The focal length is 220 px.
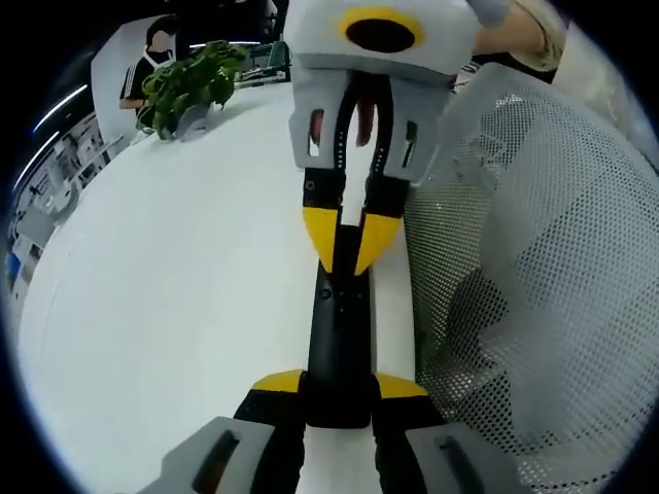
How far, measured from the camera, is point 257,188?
9.30 inches

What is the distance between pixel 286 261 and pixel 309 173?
8.4 centimetres

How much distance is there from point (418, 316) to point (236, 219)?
0.643 feet

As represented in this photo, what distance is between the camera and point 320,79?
0.271 feet

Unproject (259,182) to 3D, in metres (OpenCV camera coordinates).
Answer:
(-0.102, -0.103, 0.244)

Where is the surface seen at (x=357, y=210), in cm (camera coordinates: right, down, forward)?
(1.7, -5.6, 21.8)

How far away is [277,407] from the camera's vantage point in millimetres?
65

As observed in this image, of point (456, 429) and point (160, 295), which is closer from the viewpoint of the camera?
point (456, 429)

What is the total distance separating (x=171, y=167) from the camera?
28.9cm

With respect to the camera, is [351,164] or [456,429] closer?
[456,429]

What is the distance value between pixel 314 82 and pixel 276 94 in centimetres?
87.3

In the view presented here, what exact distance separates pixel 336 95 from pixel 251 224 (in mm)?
149

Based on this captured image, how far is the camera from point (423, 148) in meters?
0.102

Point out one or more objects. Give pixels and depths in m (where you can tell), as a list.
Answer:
- long black remote (339, 329): 0.131 m
- potted plant (185, 82)
- white table (165, 279): 0.157 m

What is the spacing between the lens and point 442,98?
0.082 metres

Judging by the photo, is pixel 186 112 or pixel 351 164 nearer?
pixel 351 164

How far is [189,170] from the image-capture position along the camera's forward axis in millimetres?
274

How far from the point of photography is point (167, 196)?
0.766ft
